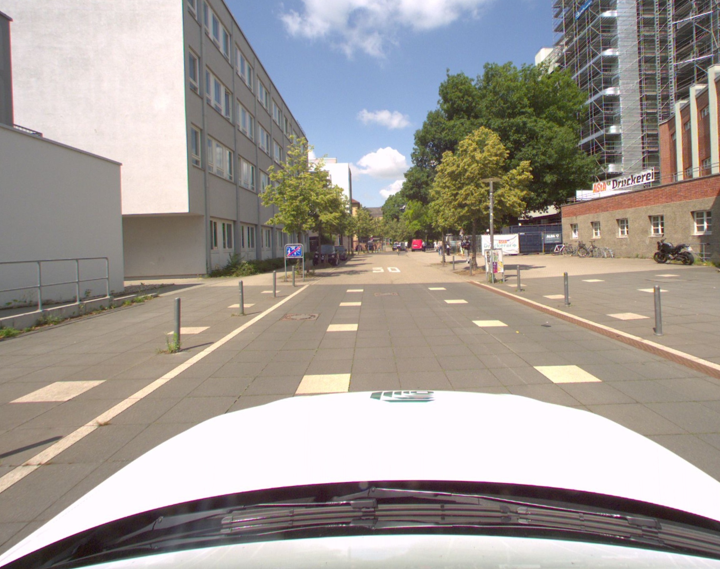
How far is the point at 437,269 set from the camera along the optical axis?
2253cm

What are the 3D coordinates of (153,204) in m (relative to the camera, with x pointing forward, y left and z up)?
(18.38, 9.30, 3.67)

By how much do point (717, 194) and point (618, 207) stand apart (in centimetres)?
724

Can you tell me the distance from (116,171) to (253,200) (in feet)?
48.2

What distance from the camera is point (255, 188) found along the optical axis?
29023 mm

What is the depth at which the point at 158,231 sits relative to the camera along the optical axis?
2023 cm

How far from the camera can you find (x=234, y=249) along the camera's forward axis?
81.6 ft

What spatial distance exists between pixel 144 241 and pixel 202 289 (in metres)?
8.10

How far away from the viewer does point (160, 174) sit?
18.2 m

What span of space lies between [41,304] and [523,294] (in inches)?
492

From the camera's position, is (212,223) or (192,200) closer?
(192,200)

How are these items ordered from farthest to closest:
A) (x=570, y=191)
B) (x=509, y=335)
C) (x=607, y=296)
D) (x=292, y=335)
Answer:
1. (x=570, y=191)
2. (x=607, y=296)
3. (x=292, y=335)
4. (x=509, y=335)

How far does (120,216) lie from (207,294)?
14.9ft

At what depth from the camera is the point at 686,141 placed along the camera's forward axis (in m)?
25.8

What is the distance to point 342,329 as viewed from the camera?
23.9 ft

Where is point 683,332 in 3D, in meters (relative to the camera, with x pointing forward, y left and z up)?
(5.92, -5.21, -0.77)

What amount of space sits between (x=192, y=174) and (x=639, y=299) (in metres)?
18.5

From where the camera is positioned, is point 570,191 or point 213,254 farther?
point 570,191

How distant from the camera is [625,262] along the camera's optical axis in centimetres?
1969

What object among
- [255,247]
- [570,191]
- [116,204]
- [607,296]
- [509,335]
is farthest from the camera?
[570,191]

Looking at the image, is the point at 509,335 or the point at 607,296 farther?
the point at 607,296

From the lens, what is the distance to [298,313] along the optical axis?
9.17 m

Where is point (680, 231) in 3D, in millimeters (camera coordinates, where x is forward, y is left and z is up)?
(18477, -16579, 2644)
